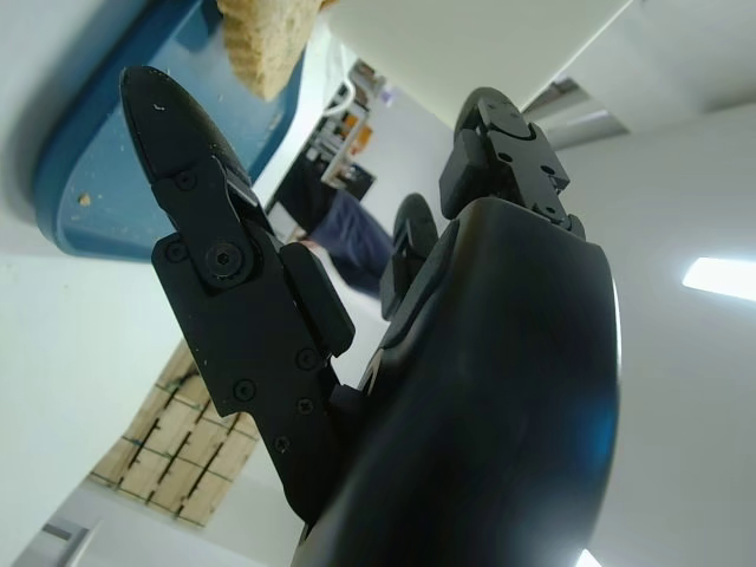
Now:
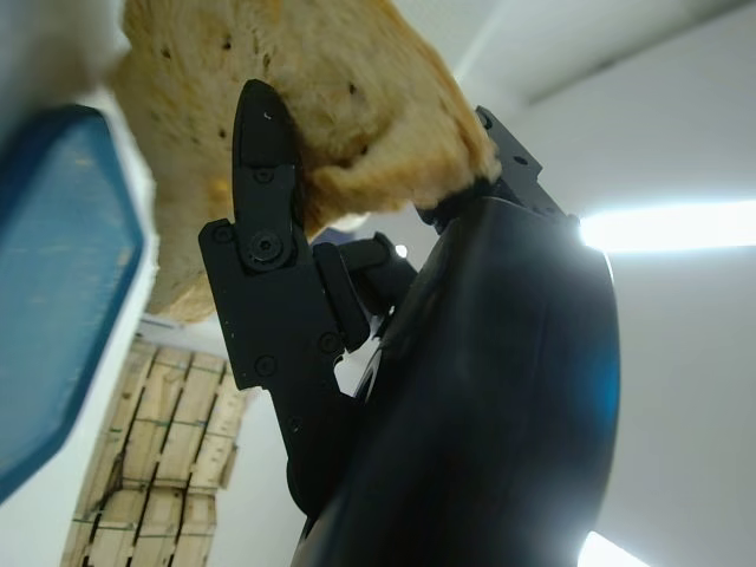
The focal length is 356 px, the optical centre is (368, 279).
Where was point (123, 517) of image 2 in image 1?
[194, 397]
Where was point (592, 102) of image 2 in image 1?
out of view
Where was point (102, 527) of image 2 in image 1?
[176, 399]
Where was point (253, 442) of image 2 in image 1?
hidden
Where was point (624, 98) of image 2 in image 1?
out of view
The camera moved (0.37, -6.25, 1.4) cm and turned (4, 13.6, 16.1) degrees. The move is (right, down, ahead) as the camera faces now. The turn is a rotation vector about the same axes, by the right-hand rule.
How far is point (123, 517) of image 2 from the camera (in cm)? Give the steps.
Match in image 1: (194, 397)
Lens distortion: small
Corrected for the turn = (194, 397) rotated by (-4, -13.6, -16.1) degrees = (120, 512)
Parallax in y = 512 - 517 = -5 px, too small to triangulate
Estimated depth ≈ 265.0 cm
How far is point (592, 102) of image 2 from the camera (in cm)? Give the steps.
Match in image 1: out of view, so can't triangulate
Estimated depth ≈ 288.7 cm
